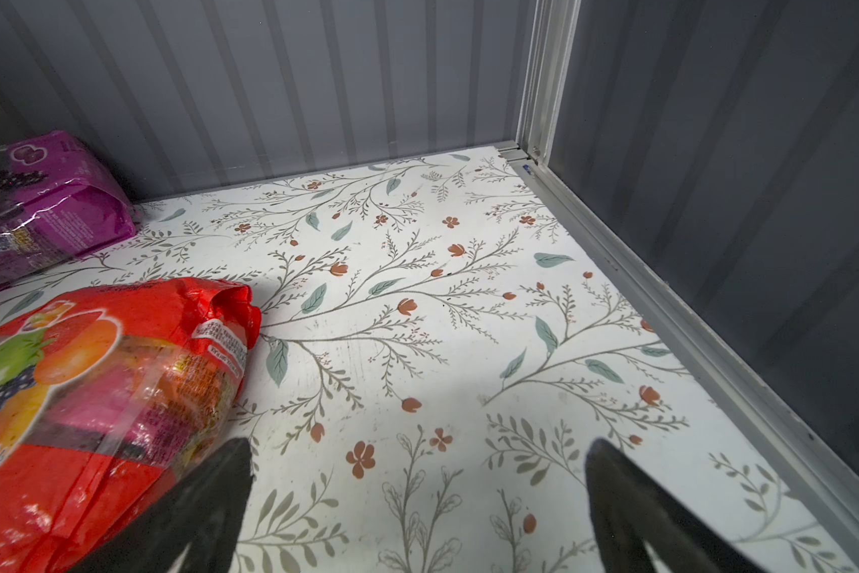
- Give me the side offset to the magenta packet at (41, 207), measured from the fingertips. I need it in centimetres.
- left by 32.2 cm
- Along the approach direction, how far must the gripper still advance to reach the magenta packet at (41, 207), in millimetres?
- 224 mm
